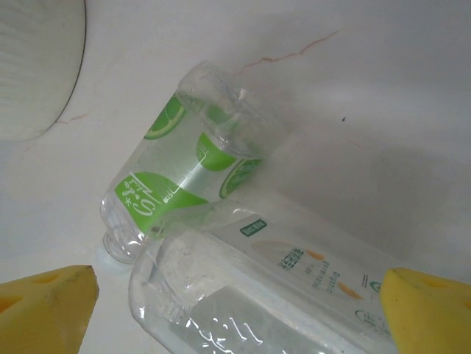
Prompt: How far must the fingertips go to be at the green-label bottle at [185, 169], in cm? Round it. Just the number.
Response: 7

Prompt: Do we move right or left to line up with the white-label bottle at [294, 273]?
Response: right

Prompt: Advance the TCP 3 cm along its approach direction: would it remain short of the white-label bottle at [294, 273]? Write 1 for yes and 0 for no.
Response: 0

